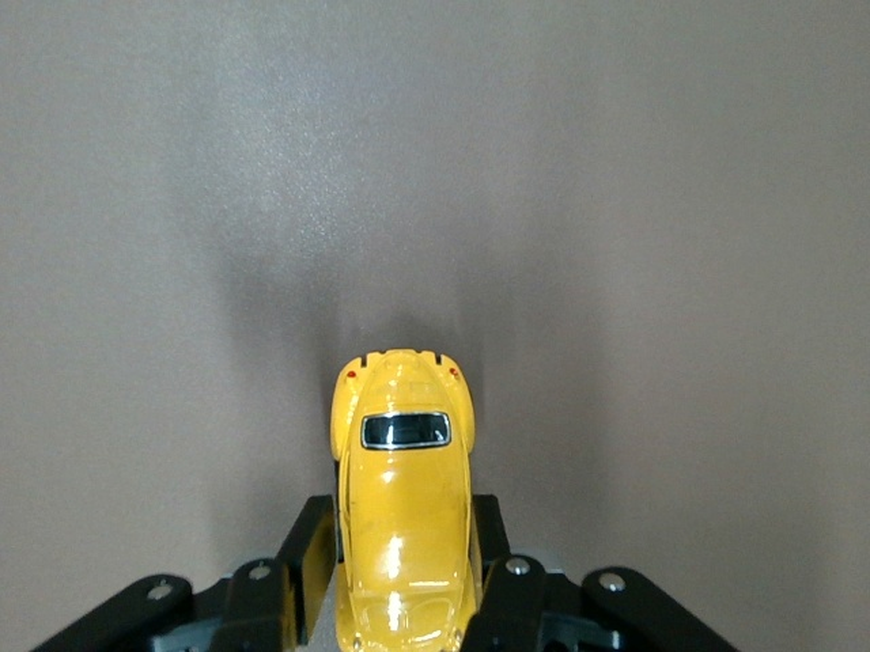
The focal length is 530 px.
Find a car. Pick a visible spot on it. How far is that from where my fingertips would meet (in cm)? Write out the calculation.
Where the fingertips would meet: at (403, 519), depth ≈ 16.4 cm
Car: at (403, 410), depth ≈ 15.9 cm
Forward = object depth - fingertip depth = 15.9 - 16.4 = -0.5 cm
Right of the fingertips ≈ 0.0 cm
Down from the fingertips ≈ -3.5 cm
Total distance = √(forward² + right² + down²) = √((-0.5)² + 0.0² + (-3.5)²) = 3.5 cm
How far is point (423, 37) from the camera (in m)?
0.18
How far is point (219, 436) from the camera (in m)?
0.18
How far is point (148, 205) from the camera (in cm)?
17.3
